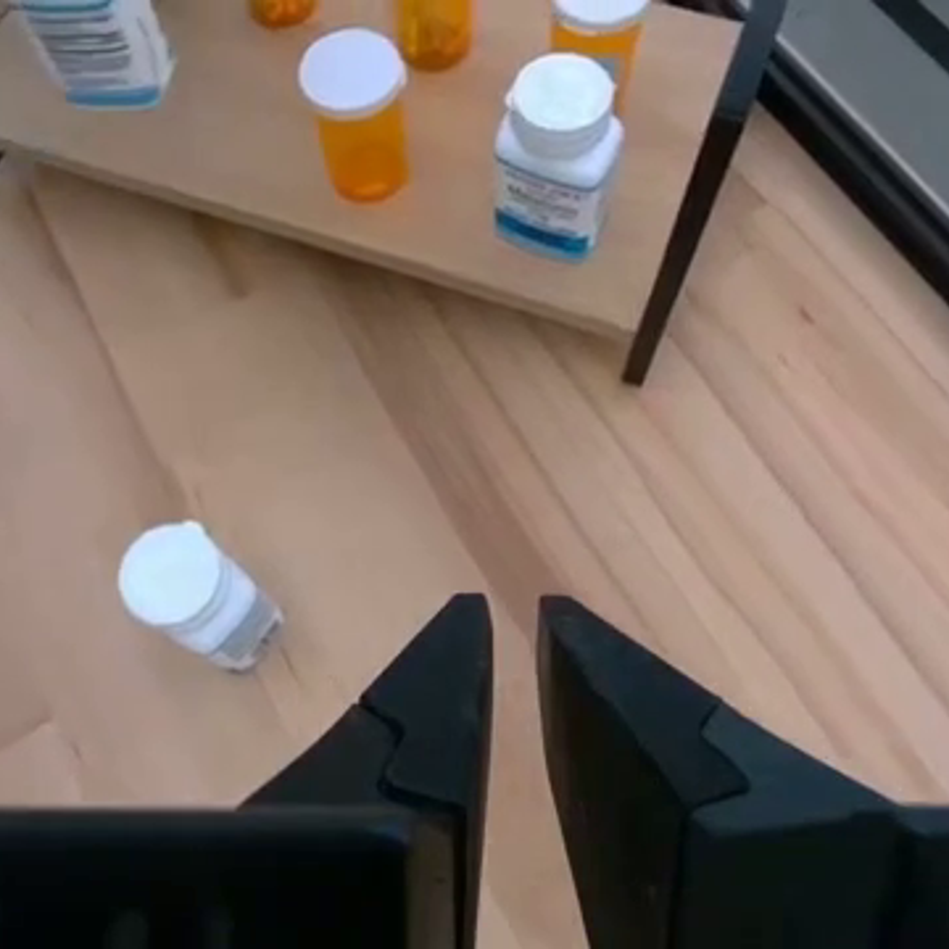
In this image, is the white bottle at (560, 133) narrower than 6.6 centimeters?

yes

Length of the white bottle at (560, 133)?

8.5 centimeters or so.

